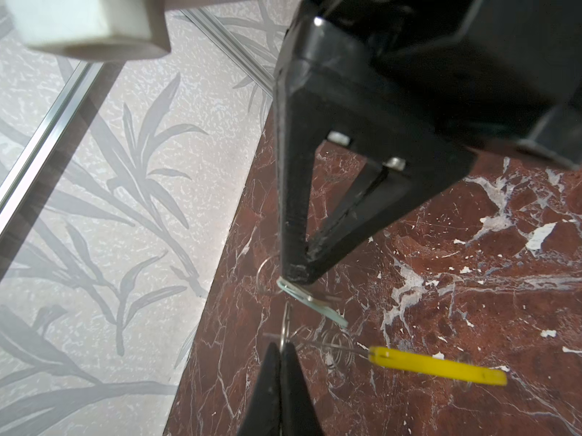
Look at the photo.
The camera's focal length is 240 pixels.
> Work out how far the spot at [539, 385] is from the camera's viewpoint. (Unit: m) Roughly is fine. Answer in JSON.
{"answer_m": 0.19}
> Depth to the spot at [305, 148], please. (Unit: m) Roughly is fine. Answer in JSON.
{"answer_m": 0.08}
> Is it more than 0.8 metres from the camera to the spot at [111, 269]? Answer in JSON.
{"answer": false}
> How far from the camera would you say the spot at [370, 323] is? (Unit: m) Roughly is fine. Answer in JSON.
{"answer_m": 0.29}
